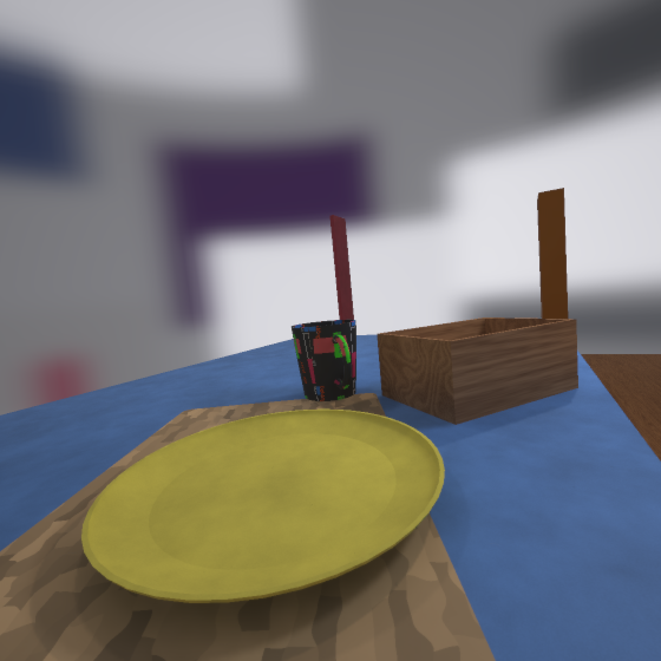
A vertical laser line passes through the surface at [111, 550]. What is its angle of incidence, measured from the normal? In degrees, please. 24
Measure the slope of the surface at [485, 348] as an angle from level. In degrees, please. 90
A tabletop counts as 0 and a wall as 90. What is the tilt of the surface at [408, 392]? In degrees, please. 90
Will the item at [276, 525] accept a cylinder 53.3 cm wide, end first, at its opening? no
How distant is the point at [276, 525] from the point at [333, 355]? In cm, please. 27.1
